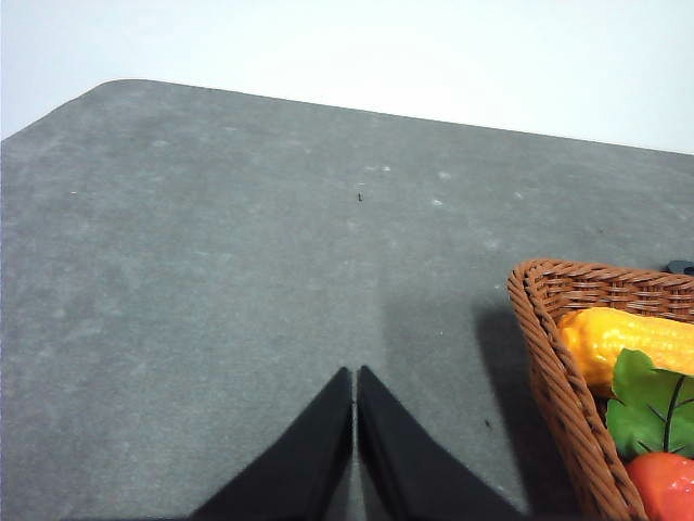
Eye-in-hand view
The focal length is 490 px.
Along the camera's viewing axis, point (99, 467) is 0.22 metres out.
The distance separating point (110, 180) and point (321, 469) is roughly 0.43 metres.
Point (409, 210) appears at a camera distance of 0.47 metres.
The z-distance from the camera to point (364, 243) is 0.41 metres.
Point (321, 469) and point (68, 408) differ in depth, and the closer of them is point (321, 469).
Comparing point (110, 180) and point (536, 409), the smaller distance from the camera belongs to point (536, 409).
